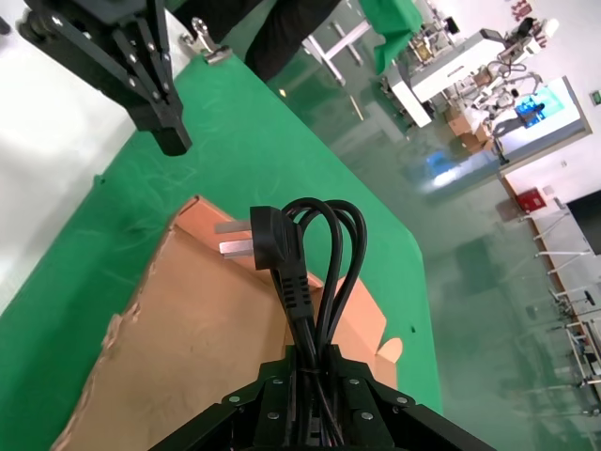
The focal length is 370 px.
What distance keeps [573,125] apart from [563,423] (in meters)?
4.296

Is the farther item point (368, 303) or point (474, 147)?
point (474, 147)

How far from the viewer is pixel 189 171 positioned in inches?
16.44

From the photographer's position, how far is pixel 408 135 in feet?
13.832

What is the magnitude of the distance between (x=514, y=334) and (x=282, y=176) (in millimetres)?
3814

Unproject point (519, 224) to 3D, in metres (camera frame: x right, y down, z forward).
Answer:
(3.450, -0.053, 5.796)

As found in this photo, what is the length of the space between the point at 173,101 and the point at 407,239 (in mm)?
610

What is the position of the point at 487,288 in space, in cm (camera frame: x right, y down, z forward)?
(182.2, 60.4, 359.4)

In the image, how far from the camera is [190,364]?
32.0 cm

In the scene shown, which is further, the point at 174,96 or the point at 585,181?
the point at 585,181

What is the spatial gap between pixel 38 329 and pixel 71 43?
0.187 metres

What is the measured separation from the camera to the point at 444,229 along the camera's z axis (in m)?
3.574

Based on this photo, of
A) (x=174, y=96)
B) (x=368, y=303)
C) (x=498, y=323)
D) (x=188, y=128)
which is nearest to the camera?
(x=174, y=96)

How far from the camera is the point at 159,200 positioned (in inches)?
14.55

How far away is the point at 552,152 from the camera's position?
562.9 cm

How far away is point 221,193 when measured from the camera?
0.440 metres

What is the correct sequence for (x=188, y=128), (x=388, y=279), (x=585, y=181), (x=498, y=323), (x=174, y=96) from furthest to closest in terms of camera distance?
(x=585, y=181)
(x=498, y=323)
(x=388, y=279)
(x=188, y=128)
(x=174, y=96)

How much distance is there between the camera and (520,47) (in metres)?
3.746

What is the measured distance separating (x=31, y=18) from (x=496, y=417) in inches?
122.05

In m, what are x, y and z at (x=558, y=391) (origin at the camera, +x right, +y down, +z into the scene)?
(2.502, 1.603, 3.556)

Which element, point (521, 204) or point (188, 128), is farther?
point (521, 204)

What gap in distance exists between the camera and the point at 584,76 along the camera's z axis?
17.001ft

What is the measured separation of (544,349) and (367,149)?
113.59 inches
